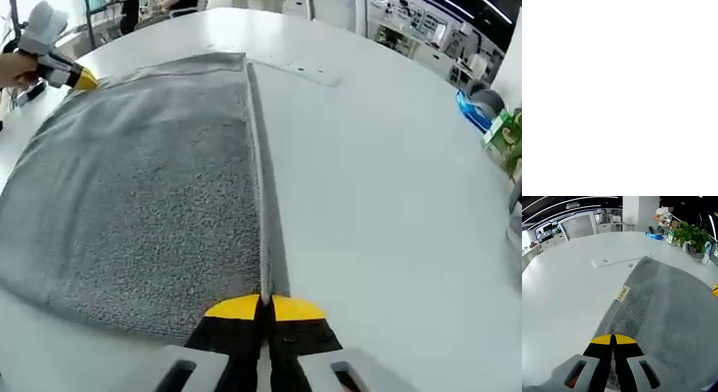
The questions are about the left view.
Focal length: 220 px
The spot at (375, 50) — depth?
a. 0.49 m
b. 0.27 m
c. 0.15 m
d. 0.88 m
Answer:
a
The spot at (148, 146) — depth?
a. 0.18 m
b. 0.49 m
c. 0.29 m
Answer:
a
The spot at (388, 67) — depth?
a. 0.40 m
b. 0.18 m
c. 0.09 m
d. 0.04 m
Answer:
a
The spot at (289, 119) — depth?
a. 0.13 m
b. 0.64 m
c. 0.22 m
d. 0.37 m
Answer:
c
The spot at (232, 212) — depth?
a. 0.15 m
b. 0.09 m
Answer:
a
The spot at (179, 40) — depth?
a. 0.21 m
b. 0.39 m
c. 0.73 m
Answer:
b
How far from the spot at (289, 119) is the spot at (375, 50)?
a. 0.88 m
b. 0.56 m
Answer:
b
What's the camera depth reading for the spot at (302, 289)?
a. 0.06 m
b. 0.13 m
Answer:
b
